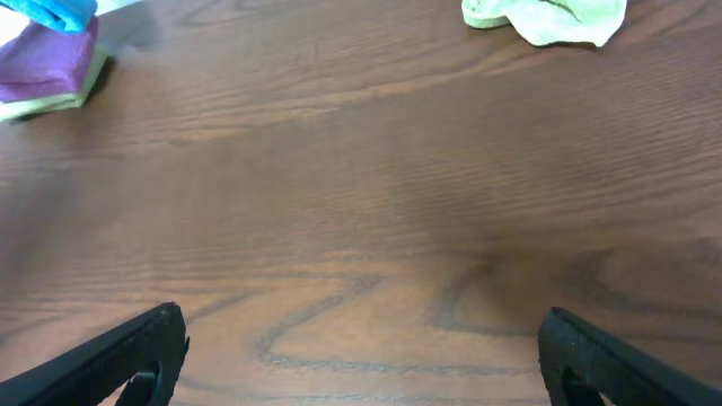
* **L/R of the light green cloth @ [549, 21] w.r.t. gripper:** right
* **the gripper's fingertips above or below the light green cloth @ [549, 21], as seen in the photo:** below
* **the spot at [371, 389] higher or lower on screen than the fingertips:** lower
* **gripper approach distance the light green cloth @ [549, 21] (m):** 0.289
